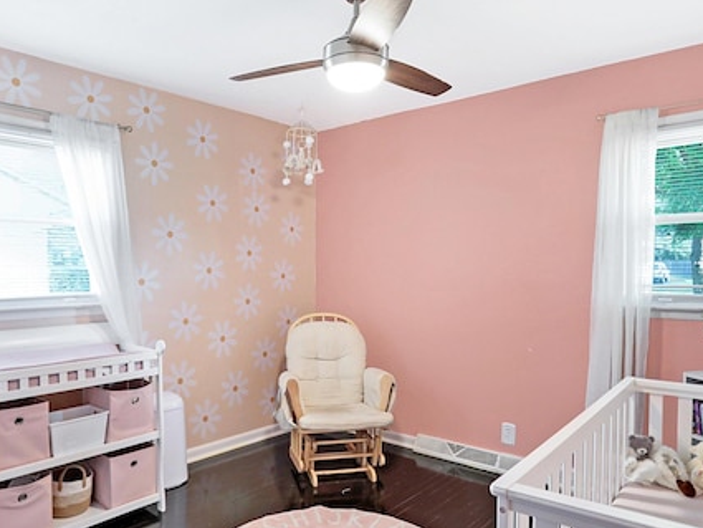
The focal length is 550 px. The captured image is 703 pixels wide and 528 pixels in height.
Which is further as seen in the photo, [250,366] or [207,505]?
[250,366]

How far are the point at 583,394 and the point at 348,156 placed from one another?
2289 mm

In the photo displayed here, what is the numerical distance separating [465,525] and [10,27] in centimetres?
314

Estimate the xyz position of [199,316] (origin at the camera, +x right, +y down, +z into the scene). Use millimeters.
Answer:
(-996, 346, 3519)

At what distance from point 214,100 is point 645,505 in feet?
10.3

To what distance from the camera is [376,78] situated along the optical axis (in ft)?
6.55

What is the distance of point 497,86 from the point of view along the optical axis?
3.32 metres

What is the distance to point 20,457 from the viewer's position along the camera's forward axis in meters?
2.31

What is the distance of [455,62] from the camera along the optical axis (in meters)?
2.90

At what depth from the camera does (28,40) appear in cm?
254

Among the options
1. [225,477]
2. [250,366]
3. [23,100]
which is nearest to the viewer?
[23,100]

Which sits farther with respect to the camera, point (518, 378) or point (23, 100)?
point (518, 378)

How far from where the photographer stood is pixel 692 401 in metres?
2.40

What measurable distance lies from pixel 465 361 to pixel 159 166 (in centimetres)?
228

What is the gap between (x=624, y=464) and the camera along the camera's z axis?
2.26 metres

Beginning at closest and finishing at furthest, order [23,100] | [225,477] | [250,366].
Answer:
[23,100]
[225,477]
[250,366]

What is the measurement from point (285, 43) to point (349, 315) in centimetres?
214

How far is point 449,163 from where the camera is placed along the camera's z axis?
361cm

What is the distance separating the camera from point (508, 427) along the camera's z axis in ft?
11.0

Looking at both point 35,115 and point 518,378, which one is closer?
point 35,115

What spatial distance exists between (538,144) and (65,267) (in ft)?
9.03

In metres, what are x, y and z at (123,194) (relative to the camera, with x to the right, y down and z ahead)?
(-1.27, -0.39, 2.99)

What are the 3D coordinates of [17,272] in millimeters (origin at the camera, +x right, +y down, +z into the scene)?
(-1712, 42, 2722)
